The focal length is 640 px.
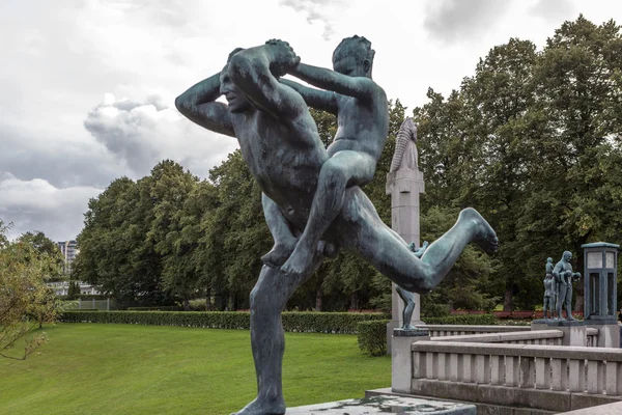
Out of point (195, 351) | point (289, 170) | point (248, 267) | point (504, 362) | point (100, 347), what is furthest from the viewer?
point (248, 267)

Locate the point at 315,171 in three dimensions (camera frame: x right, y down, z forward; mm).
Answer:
(25, -191, 3412)

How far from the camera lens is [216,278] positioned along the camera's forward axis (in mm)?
44781

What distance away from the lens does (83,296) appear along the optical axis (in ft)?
211

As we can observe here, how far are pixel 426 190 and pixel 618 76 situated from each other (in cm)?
1244

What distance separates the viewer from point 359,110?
3703 mm

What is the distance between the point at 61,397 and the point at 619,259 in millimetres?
22222

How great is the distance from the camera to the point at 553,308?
50.9ft

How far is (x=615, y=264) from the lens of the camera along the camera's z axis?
18266 mm

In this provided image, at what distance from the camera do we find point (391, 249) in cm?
354

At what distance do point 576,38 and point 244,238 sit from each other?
2103cm

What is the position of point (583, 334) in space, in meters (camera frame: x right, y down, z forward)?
(6.07, 2.83, 14.27)

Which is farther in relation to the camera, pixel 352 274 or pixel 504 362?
pixel 352 274

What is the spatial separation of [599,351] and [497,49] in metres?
30.9

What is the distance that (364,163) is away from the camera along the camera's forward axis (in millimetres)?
3520

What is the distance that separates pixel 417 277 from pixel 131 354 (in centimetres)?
2639

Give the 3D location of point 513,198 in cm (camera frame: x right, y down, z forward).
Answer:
(1076, -47, 3397)

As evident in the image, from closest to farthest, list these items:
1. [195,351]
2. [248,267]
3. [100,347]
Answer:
[195,351]
[100,347]
[248,267]

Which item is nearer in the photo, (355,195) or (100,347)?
(355,195)

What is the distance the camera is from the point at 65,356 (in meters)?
29.9

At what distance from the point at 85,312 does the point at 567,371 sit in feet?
155

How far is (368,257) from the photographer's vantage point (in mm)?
3574

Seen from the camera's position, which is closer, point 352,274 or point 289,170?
point 289,170
